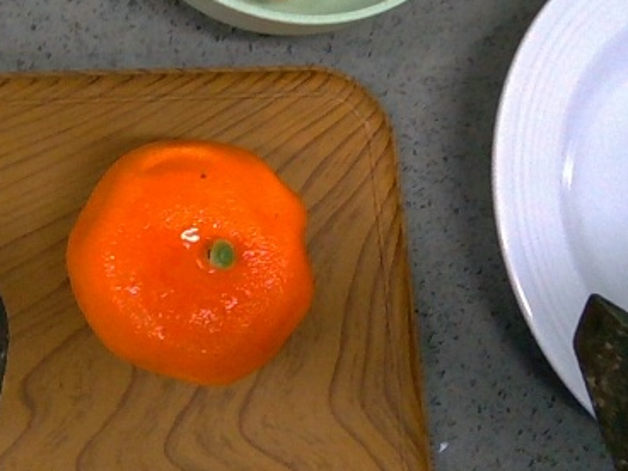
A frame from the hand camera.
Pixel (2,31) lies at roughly 24 cm from the camera.
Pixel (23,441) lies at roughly 22 cm from the camera.
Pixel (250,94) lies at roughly 25 cm from the camera.
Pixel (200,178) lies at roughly 19 cm from the camera.
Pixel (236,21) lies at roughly 22 cm from the camera.
